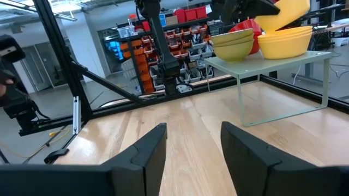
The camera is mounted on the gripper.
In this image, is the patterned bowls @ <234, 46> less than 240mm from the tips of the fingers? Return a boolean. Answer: false
